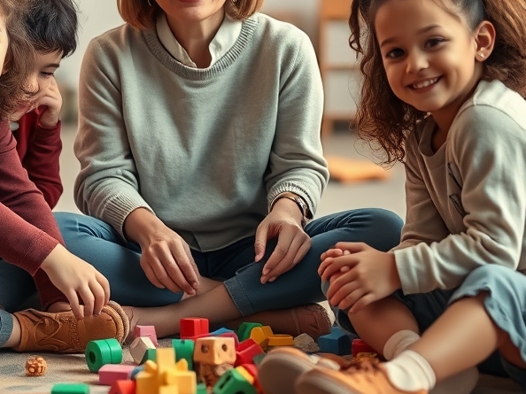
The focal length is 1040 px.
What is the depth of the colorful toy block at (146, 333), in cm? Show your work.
Opposite edges: (132, 335), (156, 335)
Real span ~ 3.1 cm
Span in pixels = 156 - 132 = 24 px
Depth = focal length * real span / span in pixels = 1040 * 3.1 / 24 = 134.3 cm
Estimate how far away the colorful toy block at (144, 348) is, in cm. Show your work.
Opposite edges: (140, 336), (140, 365)
Real span ~ 3.5 cm
Span in pixels = 365 - 336 = 29 px
Depth = focal length * real span / span in pixels = 1040 * 3.5 / 29 = 125.5 cm
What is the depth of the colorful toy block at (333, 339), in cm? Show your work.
Opposite edges: (317, 340), (351, 340)
Real span ~ 4.4 cm
Span in pixels = 351 - 317 = 34 px
Depth = focal length * real span / span in pixels = 1040 * 4.4 / 34 = 134.6 cm
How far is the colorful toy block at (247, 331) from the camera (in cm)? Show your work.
Opposite edges: (238, 341), (258, 322)
Real span ~ 3.6 cm
Span in pixels = sqrt((258 - 238)**2 + (341 - 322)**2) = 28 px
Depth = focal length * real span / span in pixels = 1040 * 3.6 / 28 = 133.7 cm
